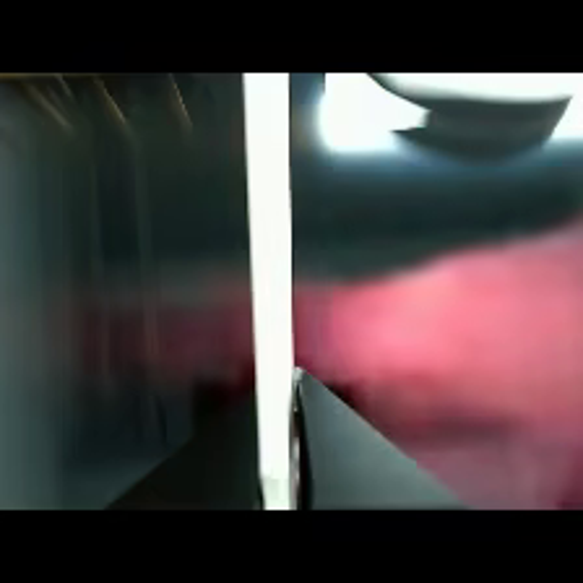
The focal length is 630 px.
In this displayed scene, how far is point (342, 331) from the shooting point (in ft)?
0.932

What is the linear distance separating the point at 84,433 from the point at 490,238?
8.08 inches

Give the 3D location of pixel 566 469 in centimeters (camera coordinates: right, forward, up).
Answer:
(13.1, 27.8, -7.5)

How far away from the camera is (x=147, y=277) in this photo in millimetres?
289

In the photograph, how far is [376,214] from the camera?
28.7 centimetres

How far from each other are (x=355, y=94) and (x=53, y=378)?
0.190 m

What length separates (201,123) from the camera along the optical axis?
291 mm

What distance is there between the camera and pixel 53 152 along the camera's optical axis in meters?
0.293

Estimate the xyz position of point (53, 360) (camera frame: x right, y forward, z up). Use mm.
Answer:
(-101, 288, -27)

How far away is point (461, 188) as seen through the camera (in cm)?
28.6

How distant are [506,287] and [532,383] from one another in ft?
0.147

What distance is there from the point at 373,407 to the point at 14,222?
0.187 metres

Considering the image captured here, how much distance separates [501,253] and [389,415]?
8.9cm

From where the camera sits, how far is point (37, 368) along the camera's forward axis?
288mm

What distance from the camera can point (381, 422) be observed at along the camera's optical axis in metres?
0.280

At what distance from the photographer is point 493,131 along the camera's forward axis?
0.938 ft

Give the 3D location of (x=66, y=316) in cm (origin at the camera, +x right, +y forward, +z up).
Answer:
(-9.5, 28.9, -0.7)

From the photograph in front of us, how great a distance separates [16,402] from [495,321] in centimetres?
22.1
